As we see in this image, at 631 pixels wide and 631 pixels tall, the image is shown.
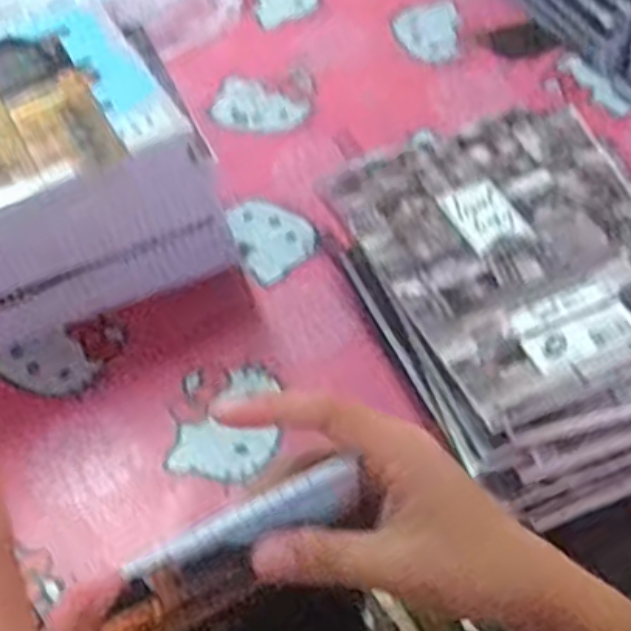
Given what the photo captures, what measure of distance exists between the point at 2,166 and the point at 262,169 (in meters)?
0.250

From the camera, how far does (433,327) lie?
489 mm

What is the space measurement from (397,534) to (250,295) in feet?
0.939

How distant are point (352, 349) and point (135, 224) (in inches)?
6.29

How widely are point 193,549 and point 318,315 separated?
0.279m

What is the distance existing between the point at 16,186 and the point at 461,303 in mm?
251

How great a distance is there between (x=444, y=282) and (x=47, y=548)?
0.888ft

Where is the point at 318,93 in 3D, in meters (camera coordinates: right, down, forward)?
(0.002, -0.181, 0.754)

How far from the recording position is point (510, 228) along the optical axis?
535 millimetres

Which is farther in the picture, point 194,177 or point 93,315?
point 93,315

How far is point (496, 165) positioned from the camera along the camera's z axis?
1.861 feet

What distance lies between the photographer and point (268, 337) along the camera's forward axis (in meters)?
0.592

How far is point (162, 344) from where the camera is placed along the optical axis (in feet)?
1.942

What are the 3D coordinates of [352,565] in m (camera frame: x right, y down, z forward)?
(0.015, 0.100, 0.353)

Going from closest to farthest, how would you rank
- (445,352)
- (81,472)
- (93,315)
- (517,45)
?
1. (445,352)
2. (81,472)
3. (93,315)
4. (517,45)

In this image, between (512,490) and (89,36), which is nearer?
(512,490)

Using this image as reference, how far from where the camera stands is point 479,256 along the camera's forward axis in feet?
1.715

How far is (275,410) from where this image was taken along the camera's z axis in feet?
1.161

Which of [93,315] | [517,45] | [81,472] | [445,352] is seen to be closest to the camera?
[445,352]

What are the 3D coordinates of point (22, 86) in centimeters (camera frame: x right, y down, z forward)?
(-17.5, -13.6, 53.5)

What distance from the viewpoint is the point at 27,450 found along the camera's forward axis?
0.536 meters

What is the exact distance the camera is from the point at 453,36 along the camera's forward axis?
2.590 feet
